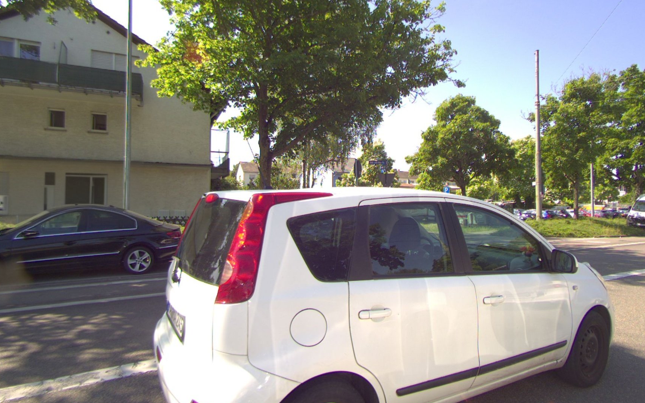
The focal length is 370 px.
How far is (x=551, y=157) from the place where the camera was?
2307 cm

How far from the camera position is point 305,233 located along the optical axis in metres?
3.33

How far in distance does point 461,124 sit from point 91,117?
22850 millimetres

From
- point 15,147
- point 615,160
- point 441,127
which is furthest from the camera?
point 615,160

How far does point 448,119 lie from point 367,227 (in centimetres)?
2606

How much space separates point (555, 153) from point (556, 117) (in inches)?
92.0

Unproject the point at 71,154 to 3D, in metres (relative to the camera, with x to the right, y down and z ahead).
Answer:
(-11.05, -1.97, 15.97)

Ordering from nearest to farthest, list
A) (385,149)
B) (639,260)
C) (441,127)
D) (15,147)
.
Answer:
(639,260) → (15,147) → (441,127) → (385,149)

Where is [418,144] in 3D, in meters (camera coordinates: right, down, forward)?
(7.21, -4.12, 27.86)

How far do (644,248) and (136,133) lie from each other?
67.1ft

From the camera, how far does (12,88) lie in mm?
14768

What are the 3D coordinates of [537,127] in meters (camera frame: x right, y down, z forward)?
(14.31, -4.76, 24.82)

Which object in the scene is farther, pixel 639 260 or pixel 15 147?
pixel 15 147

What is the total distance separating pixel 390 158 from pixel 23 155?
122 ft

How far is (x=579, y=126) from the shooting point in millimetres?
22837

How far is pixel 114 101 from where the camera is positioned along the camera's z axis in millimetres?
16598

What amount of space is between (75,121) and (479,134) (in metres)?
24.3

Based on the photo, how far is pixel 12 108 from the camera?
49.5 ft

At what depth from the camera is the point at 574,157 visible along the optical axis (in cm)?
2263

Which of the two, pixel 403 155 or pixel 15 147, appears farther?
pixel 403 155

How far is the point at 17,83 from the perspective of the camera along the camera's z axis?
46.3 feet

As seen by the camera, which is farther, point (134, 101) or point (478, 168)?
point (478, 168)

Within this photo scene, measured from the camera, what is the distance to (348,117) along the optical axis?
13.3 m
